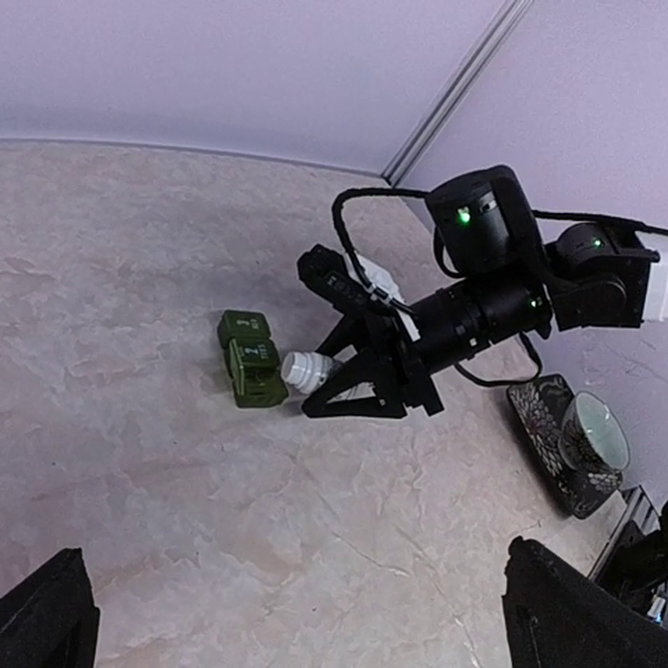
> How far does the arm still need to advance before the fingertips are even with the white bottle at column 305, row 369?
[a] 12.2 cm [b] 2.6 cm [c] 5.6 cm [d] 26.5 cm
[d] 26.5 cm
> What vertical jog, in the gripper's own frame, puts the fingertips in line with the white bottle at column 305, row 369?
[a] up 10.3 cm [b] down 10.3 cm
[b] down 10.3 cm
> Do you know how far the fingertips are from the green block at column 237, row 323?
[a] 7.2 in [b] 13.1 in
[b] 13.1 in
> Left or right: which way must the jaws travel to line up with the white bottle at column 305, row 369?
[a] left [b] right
[b] right
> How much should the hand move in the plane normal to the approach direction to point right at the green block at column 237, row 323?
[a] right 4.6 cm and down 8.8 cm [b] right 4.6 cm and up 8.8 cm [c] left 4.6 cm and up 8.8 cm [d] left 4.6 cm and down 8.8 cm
[d] left 4.6 cm and down 8.8 cm
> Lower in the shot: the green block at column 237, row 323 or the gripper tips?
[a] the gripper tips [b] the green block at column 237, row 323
[a] the gripper tips
